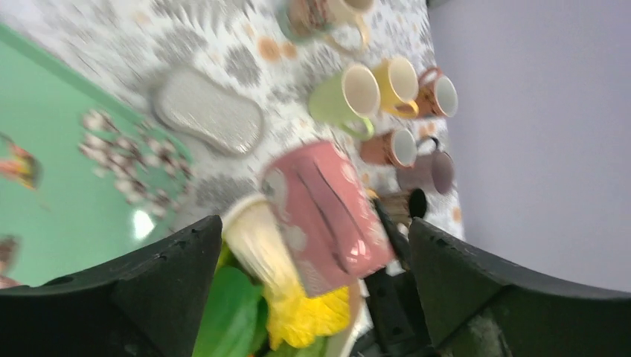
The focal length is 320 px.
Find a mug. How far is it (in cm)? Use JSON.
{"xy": [332, 230], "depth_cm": 24.2}
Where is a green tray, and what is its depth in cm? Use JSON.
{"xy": [95, 166], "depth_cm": 35.4}
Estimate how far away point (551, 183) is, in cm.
74.0
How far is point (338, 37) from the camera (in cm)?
60.8
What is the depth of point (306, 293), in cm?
25.7
